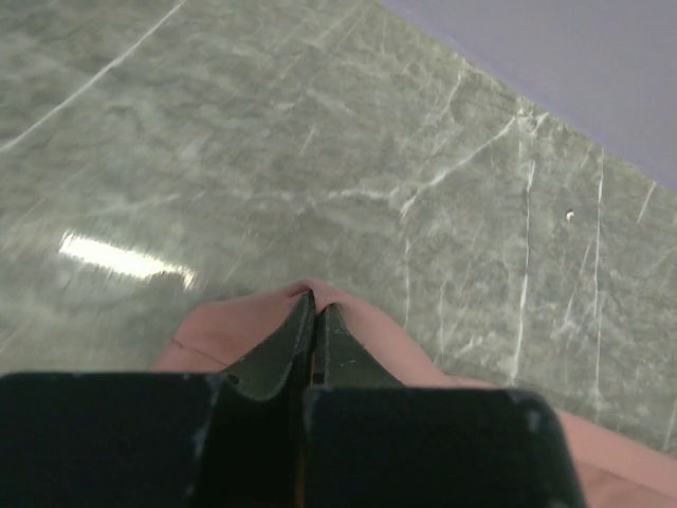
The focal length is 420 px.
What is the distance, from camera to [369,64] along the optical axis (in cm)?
33.1

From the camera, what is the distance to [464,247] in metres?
0.36

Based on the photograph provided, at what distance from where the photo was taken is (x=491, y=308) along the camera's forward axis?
1.191 ft

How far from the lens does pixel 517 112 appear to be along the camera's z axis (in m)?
0.39

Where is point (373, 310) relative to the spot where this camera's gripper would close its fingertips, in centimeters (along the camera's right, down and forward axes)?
(3.4, 2.3, 16.8)

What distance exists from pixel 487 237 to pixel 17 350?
1.141 ft

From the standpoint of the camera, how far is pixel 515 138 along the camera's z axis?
0.39 metres

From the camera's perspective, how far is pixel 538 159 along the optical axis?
398mm

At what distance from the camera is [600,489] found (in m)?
0.38

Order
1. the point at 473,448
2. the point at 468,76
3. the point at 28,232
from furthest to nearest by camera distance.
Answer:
the point at 468,76 → the point at 28,232 → the point at 473,448

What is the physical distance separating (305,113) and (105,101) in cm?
13.2

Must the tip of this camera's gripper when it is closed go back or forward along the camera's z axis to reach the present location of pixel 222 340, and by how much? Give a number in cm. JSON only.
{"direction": "forward", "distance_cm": 12.8}

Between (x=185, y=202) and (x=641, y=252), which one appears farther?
(x=641, y=252)

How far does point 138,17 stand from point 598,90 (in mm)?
380

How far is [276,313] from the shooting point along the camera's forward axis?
0.927 feet

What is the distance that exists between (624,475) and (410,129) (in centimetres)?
38.0

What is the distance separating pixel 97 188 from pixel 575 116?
429 mm

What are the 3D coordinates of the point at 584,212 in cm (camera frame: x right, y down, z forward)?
(25.2, -4.5, 41.9)

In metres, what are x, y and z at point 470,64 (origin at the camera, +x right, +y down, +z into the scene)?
(0.121, -0.175, 0.372)

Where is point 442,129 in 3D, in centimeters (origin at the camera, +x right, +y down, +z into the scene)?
(9.1, -10.9, 35.5)

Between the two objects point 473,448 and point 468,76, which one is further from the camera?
point 468,76

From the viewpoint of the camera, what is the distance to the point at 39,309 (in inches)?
9.23

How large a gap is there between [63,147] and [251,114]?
0.387 feet

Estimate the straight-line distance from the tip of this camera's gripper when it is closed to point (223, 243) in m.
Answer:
0.15

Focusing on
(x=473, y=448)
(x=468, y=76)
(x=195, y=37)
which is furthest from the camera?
(x=468, y=76)

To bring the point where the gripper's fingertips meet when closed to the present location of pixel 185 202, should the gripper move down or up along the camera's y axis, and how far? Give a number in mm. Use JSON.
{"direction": "up", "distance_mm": 53}

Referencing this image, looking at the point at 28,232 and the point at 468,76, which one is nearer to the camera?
the point at 28,232
